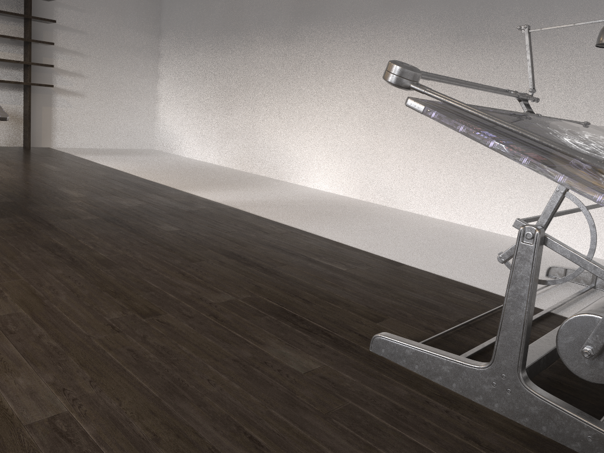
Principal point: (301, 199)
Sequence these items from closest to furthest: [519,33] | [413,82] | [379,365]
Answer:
1. [413,82]
2. [379,365]
3. [519,33]

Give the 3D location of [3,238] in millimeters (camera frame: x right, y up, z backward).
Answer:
(-1613, -210, -2825)

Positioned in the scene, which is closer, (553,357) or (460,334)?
(553,357)

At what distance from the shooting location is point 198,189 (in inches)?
194

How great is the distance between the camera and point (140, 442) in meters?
1.29

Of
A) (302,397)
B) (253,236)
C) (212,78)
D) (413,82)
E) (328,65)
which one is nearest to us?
(302,397)

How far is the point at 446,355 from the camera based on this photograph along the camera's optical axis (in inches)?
66.9

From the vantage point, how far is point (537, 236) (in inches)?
57.8

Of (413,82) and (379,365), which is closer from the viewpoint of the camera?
(413,82)

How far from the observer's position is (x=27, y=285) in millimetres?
2200

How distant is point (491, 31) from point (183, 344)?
11.8 feet

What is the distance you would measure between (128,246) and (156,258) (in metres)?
0.27

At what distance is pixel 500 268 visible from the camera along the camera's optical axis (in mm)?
3220

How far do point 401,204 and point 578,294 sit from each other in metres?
2.26

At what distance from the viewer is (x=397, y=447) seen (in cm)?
137

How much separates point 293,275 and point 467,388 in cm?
119

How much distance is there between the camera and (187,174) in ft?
19.1

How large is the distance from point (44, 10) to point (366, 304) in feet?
20.5

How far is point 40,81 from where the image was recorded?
267 inches

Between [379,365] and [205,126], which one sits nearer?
[379,365]

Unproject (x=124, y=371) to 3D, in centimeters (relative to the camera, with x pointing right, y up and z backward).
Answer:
(-55, -53, -161)

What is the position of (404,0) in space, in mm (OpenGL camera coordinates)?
(942, 1820, -4778)

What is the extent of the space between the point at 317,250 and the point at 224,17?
4.48 m
